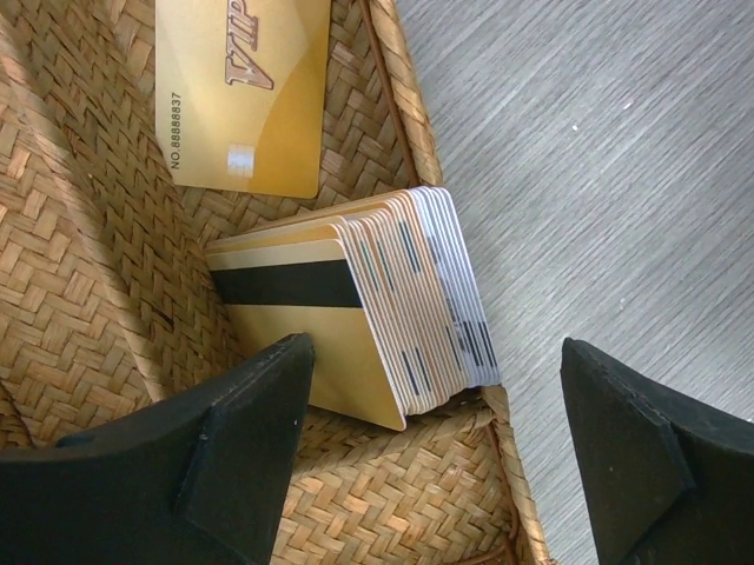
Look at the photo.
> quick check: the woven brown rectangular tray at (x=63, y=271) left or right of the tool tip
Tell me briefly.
For the woven brown rectangular tray at (x=63, y=271), it's left.
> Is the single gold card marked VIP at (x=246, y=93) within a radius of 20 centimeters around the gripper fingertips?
yes
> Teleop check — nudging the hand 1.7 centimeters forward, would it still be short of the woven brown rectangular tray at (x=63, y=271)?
yes
